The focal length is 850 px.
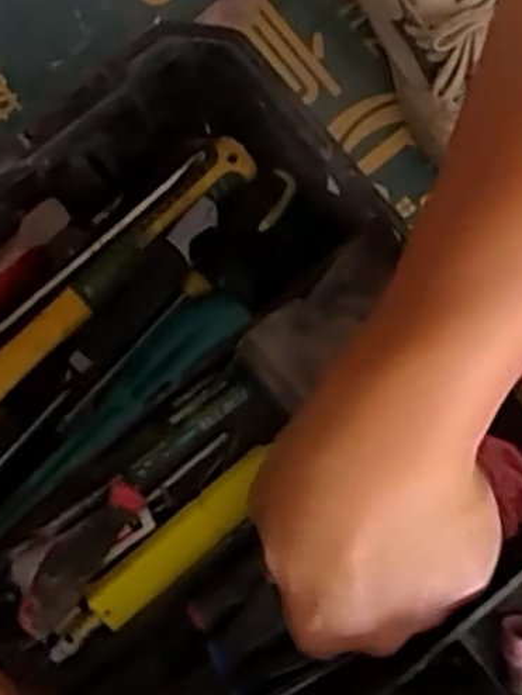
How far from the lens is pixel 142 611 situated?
456 mm

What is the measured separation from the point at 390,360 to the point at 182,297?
26.6cm

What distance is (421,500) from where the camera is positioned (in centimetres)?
34.0

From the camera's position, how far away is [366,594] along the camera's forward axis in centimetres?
36.2

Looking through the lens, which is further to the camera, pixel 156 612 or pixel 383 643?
pixel 156 612

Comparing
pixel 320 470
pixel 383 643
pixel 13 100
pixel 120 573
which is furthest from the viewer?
pixel 13 100

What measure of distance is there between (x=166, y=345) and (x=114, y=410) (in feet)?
0.171

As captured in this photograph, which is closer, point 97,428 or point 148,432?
point 148,432

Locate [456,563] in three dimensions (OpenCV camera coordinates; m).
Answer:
(0.076, 0.081, 0.363)

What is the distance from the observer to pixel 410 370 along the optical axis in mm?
309

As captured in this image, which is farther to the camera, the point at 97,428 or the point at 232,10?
the point at 232,10

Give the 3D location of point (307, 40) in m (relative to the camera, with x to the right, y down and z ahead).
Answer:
(0.036, -0.239, 0.636)

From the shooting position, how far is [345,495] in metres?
0.334

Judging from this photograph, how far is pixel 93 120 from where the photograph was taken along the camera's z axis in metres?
0.502

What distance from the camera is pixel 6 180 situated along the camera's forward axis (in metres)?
0.499

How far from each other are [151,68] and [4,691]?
0.340 m

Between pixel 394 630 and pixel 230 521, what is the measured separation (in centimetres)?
10.7

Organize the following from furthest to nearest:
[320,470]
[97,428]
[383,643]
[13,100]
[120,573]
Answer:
1. [13,100]
2. [97,428]
3. [120,573]
4. [383,643]
5. [320,470]

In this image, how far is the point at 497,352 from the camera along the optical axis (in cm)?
29.3

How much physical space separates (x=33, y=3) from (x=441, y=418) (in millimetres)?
483

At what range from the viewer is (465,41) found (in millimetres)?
547

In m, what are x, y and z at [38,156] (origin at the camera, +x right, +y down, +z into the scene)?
(-0.135, -0.115, 0.497)

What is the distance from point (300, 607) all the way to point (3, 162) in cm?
29.9
